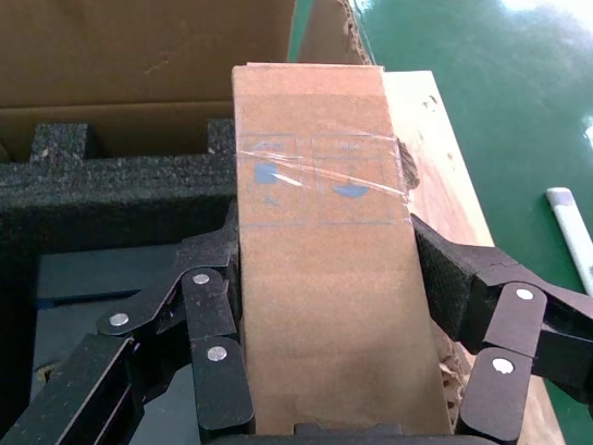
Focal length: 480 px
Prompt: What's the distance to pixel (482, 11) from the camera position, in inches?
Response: ~64in

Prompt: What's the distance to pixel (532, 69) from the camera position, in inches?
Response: ~62in

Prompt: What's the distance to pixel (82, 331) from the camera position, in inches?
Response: ~17in

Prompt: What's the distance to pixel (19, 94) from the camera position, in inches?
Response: ~15in

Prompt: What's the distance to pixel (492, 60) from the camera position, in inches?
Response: ~61in

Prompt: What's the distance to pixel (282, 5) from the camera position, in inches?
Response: ~14in

